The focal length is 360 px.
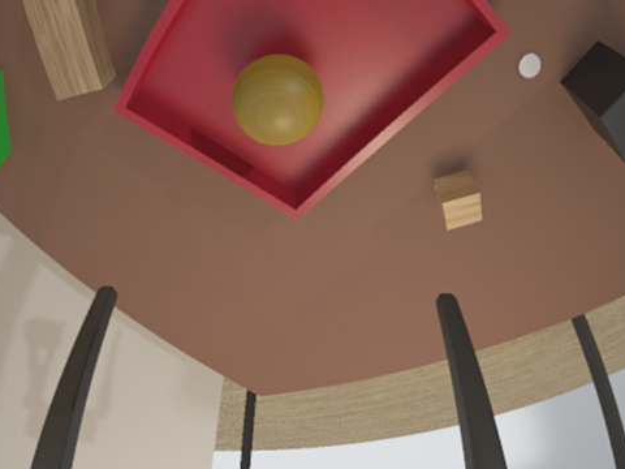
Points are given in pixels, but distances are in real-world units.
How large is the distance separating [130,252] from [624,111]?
0.464 metres

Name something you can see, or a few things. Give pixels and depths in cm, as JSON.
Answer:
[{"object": "ball", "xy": [277, 99], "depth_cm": 18.3}, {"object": "cube", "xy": [458, 199], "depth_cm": 26.5}, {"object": "block", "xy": [70, 44], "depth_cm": 17.8}, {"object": "tray", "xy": [352, 61], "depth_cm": 21.8}, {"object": "coin", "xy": [529, 65], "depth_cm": 20.9}]

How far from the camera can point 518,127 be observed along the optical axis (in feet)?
0.816

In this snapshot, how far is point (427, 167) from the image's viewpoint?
0.282m

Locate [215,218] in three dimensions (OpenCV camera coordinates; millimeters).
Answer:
(-89, -15, 324)

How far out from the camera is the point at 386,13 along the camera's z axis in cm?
19.3

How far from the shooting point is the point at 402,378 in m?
2.387

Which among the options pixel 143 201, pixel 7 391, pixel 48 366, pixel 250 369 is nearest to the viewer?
pixel 143 201

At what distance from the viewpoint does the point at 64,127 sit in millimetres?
247

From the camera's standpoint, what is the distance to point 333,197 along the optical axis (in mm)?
306

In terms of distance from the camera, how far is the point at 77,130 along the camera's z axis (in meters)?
0.251

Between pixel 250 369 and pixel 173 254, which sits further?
pixel 250 369

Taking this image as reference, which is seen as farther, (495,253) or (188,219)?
(495,253)

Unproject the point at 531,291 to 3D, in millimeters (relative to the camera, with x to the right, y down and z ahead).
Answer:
(291, 75, 413)

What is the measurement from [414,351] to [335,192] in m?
0.338

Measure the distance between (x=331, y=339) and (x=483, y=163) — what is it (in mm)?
319

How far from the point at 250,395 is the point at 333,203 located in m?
1.650

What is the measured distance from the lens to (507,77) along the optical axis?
0.722ft
